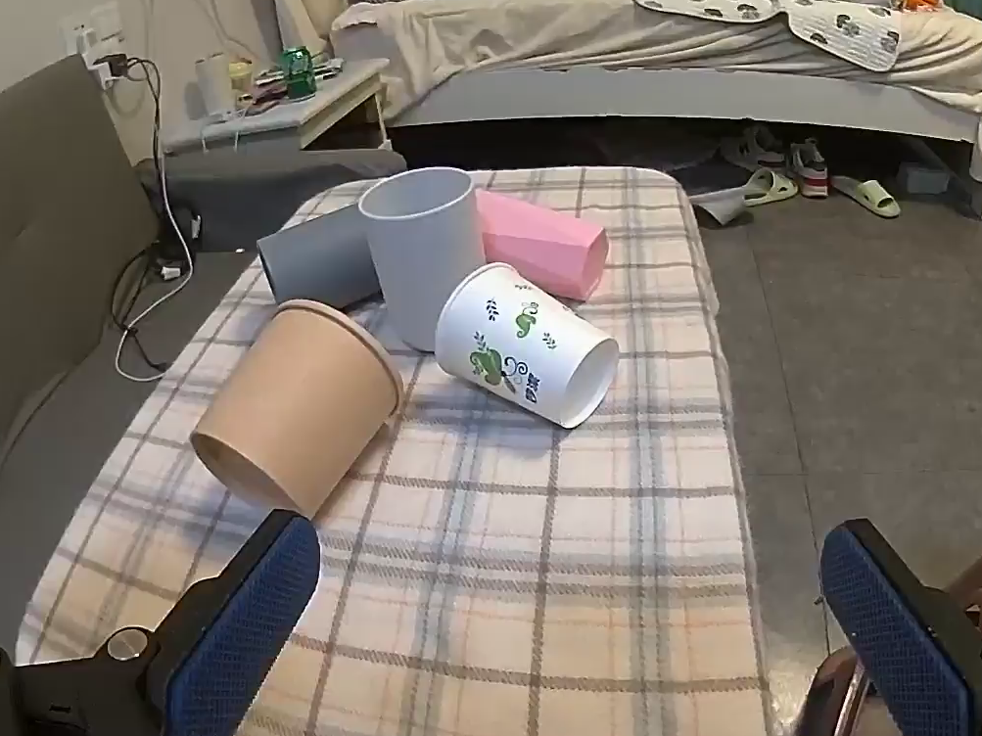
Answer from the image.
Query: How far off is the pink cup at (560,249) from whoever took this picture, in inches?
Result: 15.5 inches
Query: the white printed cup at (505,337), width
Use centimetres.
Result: 5.8 centimetres
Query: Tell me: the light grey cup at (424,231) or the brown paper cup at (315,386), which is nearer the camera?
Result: The brown paper cup
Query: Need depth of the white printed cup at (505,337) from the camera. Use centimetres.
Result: 30.6 centimetres
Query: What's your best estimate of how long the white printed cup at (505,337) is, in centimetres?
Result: 10.0 centimetres
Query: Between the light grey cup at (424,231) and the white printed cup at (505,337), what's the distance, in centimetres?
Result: 7.9 centimetres
